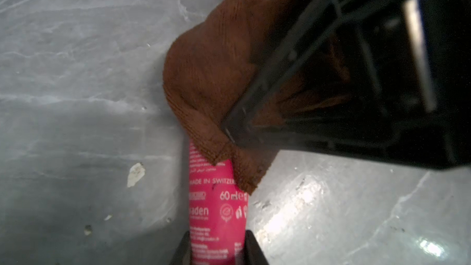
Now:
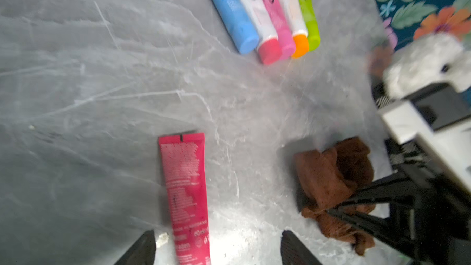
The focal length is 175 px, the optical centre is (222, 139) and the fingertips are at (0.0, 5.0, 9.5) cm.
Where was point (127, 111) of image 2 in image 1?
[36, 17]
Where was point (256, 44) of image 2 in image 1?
out of view
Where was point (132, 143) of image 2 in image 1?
[55, 56]
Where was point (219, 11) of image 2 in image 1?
out of view
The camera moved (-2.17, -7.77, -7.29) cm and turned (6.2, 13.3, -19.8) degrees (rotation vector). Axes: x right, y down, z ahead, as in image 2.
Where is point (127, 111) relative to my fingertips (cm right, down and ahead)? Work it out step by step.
Same point in image 1: (36, 17)
Lens distortion: small
With the camera's turn undone = (36, 17) rotated by (-6.2, -13.3, 19.8) degrees = (18, -58)
Parallax in y = -58 - 111 = -169 px
Pixels from centre = -58 - 139 = -197 px
Depth = (focal length × move down - pixels from centre × move ahead) / parallax = (175 × (-7.77) - (-197) × (-7.29)) / (-169) = (-1359.75 - 1436.13) / (-169) = -2795.88 / (-169) = 16.5 cm
Right of the camera = (x - centre x) × depth / focal length = (127 - 222) × 16.5 / 175 = -9.0 cm
Down from the camera = (y - centre y) × depth / focal length = (111 - 139) × 16.5 / 175 = -2.6 cm
Offset = (right, down, depth) - fingertips = (-9.0, -2.6, 16.5) - (0.0, 5.0, 9.5) = (-9.0, -7.6, 7.0) cm
Would the fingertips close on that exact spot? no
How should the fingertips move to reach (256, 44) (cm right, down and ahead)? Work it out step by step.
Same point in image 1: out of view, so can't triangulate
Estimated depth ≈ 22.6 cm
Right of the camera ≈ 4.4 cm
Down from the camera ≈ -11.6 cm
Offset = (right, down, depth) - fingertips = (4.4, -11.6, 22.6) - (0.0, 5.0, 9.5) = (4.4, -16.6, 13.1) cm
Would the fingertips close on that exact spot? no
